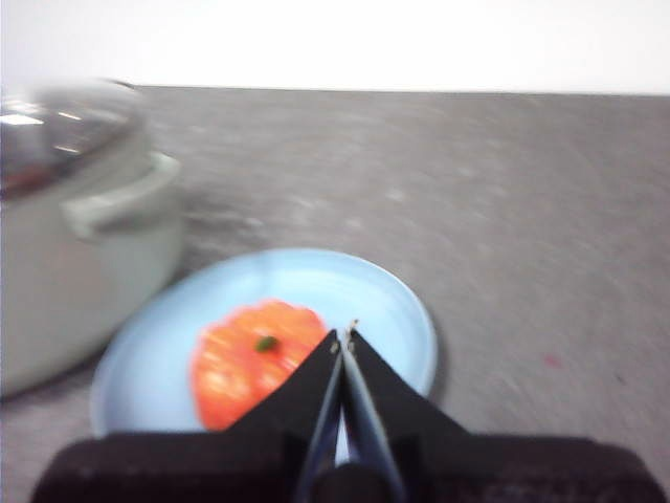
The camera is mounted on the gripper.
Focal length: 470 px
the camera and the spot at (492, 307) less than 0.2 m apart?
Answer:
no
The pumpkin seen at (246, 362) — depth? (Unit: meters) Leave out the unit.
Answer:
0.240
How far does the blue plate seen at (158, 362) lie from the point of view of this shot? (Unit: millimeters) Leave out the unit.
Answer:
310
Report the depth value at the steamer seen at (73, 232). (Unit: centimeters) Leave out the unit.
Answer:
26.8
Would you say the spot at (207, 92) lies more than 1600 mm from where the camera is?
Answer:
no
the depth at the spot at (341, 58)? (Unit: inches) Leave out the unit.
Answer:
30.4
